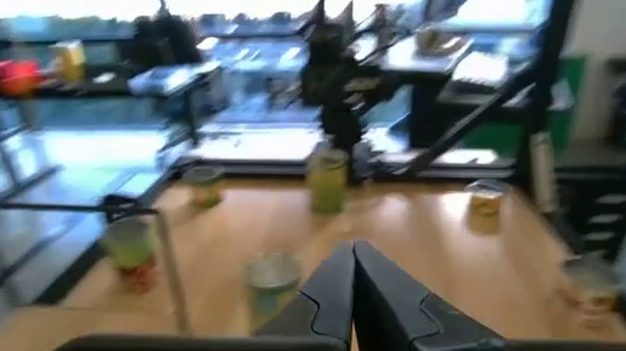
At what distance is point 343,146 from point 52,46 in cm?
334.9

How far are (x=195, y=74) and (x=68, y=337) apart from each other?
275.7 centimetres

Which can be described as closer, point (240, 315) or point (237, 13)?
point (240, 315)

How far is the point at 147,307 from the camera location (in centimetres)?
51.1

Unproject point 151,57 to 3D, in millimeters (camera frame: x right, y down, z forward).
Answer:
(-1264, -919, 3096)

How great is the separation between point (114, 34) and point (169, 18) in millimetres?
499

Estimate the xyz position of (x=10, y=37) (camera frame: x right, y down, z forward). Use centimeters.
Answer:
(-240.8, -110.1, 313.5)

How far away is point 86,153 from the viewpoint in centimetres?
324.9

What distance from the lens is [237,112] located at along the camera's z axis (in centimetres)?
328.6

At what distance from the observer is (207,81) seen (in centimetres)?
310.2

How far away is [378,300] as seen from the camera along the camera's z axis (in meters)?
0.073

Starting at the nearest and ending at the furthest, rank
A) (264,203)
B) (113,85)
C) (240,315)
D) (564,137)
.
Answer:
(240,315), (264,203), (113,85), (564,137)

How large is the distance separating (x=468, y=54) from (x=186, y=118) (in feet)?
7.136

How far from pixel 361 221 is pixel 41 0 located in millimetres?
3516

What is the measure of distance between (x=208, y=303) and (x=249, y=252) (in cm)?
12.0

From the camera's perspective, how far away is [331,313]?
65mm

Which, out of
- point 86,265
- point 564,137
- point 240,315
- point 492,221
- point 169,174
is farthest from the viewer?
point 564,137

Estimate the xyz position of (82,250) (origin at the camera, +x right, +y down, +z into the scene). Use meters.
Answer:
(-0.355, 0.116, 0.596)

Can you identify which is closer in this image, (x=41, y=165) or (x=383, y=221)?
(x=383, y=221)

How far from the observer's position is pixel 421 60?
1.296 m

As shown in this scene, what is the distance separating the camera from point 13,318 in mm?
440

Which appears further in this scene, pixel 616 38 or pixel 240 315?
pixel 616 38

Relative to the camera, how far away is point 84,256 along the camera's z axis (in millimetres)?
591
